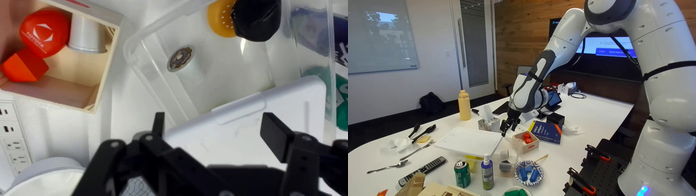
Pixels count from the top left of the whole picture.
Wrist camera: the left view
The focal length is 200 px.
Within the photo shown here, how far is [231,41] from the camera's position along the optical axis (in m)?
0.315

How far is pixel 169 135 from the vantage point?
231 mm

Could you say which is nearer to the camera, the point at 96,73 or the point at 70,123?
the point at 96,73

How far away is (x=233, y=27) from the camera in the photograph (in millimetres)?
282

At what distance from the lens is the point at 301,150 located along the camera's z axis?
0.099 meters

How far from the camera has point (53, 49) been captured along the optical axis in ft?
0.821

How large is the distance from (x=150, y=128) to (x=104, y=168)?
0.981 ft

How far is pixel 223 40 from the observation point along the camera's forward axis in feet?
1.027

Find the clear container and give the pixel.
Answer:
[230, 70]

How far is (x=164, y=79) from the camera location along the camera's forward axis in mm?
340

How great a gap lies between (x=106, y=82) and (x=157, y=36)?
11.5cm

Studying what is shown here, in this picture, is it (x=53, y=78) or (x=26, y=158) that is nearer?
(x=53, y=78)

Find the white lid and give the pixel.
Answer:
[238, 136]

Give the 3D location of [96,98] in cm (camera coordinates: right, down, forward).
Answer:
(-10.4, -0.1, 26.5)

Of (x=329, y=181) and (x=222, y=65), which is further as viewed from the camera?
(x=222, y=65)

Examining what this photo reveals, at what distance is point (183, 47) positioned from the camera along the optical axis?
311 millimetres

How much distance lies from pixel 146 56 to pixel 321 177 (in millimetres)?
262

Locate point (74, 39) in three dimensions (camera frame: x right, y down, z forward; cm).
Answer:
(-12.6, -7.4, 24.9)
